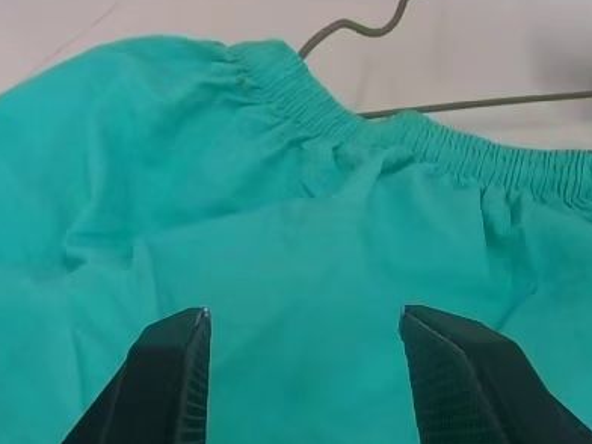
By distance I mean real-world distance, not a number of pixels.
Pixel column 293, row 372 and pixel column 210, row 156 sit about 126mm from each other.
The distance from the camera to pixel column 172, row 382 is 72mm.
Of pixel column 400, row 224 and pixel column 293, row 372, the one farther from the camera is pixel column 400, row 224.
